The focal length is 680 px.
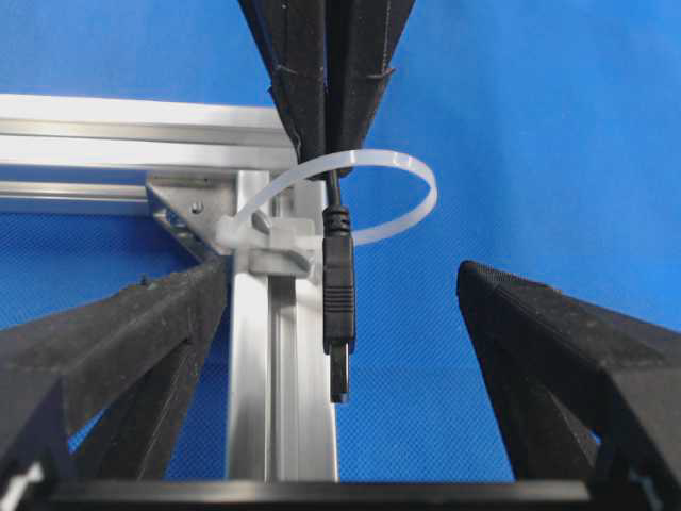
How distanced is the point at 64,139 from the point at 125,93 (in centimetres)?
5.0

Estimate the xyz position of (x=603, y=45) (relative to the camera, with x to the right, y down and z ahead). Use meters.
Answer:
(0.129, -0.097, 0.316)

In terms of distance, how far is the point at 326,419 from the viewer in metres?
0.185

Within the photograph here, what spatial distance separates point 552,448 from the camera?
0.380ft

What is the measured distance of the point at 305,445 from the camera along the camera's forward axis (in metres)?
0.182

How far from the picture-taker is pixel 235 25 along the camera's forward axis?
29.1cm

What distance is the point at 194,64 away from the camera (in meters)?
0.274

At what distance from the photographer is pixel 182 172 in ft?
0.710

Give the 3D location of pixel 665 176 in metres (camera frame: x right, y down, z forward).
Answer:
(0.138, -0.031, 0.276)

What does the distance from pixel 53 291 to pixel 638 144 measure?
23.6 cm

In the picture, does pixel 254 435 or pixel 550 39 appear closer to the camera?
pixel 254 435

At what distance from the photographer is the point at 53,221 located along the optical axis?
229 mm

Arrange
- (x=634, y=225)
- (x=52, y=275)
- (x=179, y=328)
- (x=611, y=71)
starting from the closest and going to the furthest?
(x=179, y=328) → (x=52, y=275) → (x=634, y=225) → (x=611, y=71)

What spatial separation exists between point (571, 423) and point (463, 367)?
0.102 m

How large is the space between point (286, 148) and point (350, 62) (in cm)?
6.2

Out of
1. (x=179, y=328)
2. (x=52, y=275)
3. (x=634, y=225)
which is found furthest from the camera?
(x=634, y=225)

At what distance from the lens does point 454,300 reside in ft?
0.759

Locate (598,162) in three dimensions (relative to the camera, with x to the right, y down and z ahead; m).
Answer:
(0.110, -0.036, 0.275)

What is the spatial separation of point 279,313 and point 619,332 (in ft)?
0.386

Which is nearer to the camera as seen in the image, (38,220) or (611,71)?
(38,220)

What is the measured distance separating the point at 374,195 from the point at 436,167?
30 millimetres

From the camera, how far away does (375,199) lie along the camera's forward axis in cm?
25.1

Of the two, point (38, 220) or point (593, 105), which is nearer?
point (38, 220)
